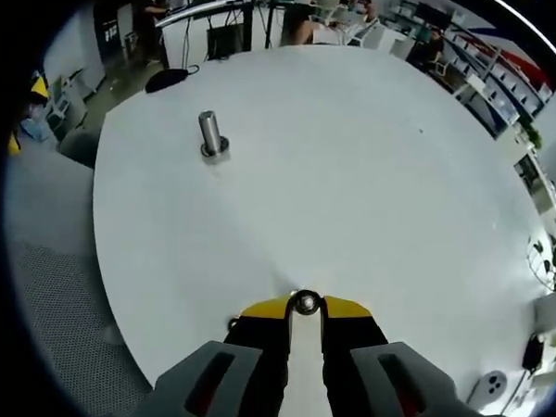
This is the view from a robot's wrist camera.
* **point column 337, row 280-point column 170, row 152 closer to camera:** point column 337, row 280
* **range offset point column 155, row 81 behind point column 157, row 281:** 0.152 meters
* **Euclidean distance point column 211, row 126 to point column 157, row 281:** 0.169 meters
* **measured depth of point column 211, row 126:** 0.186 meters
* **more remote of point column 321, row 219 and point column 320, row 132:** point column 320, row 132
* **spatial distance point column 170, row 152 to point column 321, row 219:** 0.219 meters
